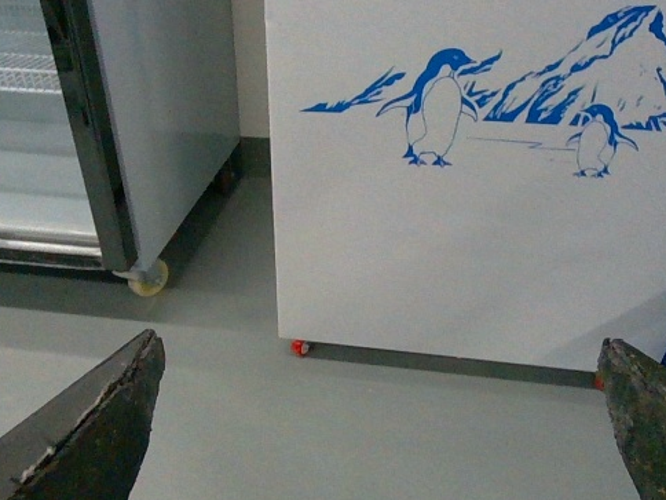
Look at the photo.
Operator: Camera-to-point at (647, 148) range? No need to be exact.
Robot: 550 millimetres, roughly.
Operator: Out of the point at (619, 29) and the point at (646, 306), which is closer in?
Robot: The point at (619, 29) is the nearer one.
Operator: Give me the direct distance from the point at (647, 148) to the point at (423, 25). No need to be exact.
Robot: I get 259 millimetres.
Operator: What is the Euclidean distance between the point at (83, 24) and the point at (546, 256)? No need to be exact.
Robot: Looks like 594 millimetres.
Operator: The point at (369, 51) from the point at (646, 306), distance? No need to be exact.
Robot: Close to 448 millimetres.
Operator: Ranking the point at (423, 25) and the point at (546, 256) by distance from the camera, which comes out farther?
Robot: The point at (546, 256) sits farther back.
